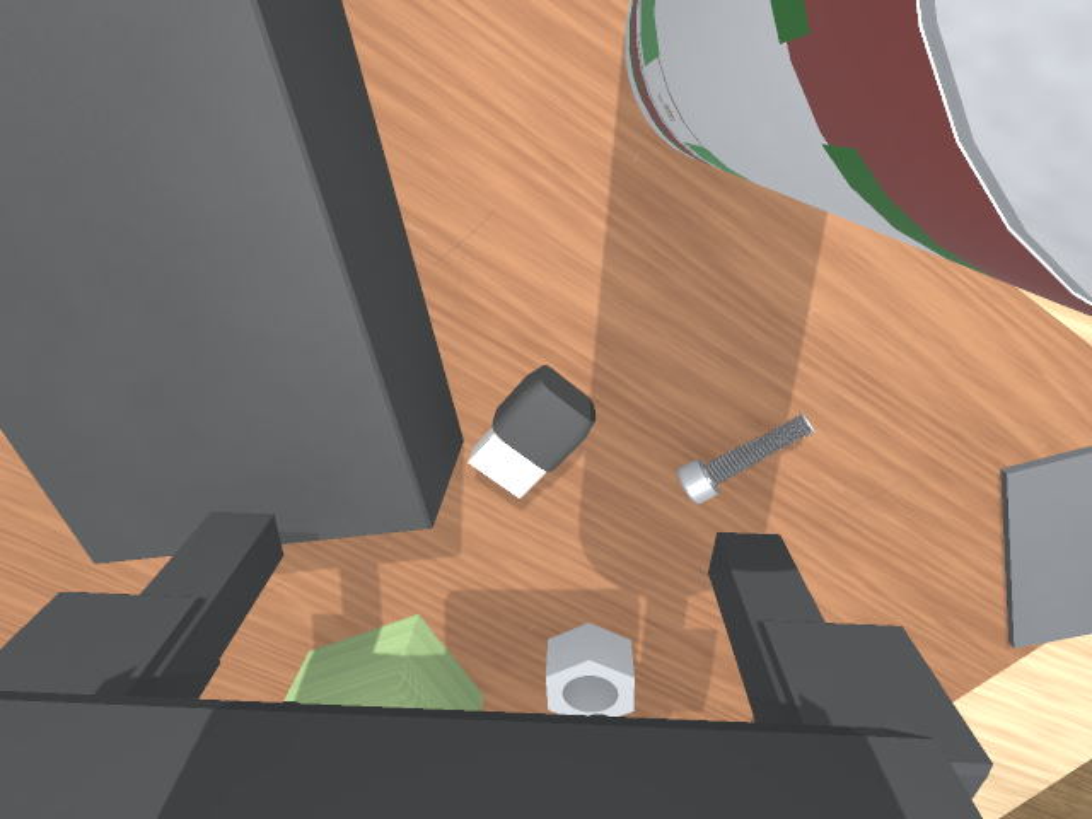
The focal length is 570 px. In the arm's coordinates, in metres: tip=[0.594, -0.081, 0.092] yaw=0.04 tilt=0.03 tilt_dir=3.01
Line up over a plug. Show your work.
Plug: at (533, 430)
Where the gripper would land: (516, 436)
Error right in the picture ≈ 0.005 m
Error up in the picture ≈ 0.002 m
Picture right, in the arm's axes = (cos(yaw), sin(yaw)) = (cos(0.04), sin(0.04)) = (0.999, 0.040)
Picture up, in the arm's axes = (-sin(yaw), cos(yaw)) = (-0.040, 0.999)
Move = error right × picture right + error up × picture up = 0.005 × (0.999, 0.040) + 0.002 × (-0.040, 0.999) = (0.005, 0.002) m
New position = tip + move = (0.594, -0.081) + (0.005, 0.002) = (0.599, -0.079) m
Distance to move = √(0.005² + 0.002²) = 0.005 m
Lined up to begin with (within 0.02 m)? 0.005 < 0.02, so yes
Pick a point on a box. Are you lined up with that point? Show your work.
Box: at (209, 277)
Where the gripper would land: (516, 436)
Error right in the picture ≈ -0.060 m
Error up in the picture ≈ 0.049 m
Picture right, in the arm's axes = (cos(yaw), sin(yaw)) = (cos(0.04), sin(0.04)) = (0.999, 0.040)
Picture up, in the arm's axes = (-sin(yaw), cos(yaw)) = (-0.040, 0.999)
Move = error right × picture right + error up × picture up = -0.060 × (0.999, 0.040) + 0.049 × (-0.040, 0.999) = (-0.062, 0.047) m
New position = tip + move = (0.594, -0.081) + (-0.062, 0.047) = (0.532, -0.034) m
Distance to move = √((-0.062)² + 0.047²) = 0.078 m
Lined up (within 0.02 m)? 0.078 ≥ 0.02, so no
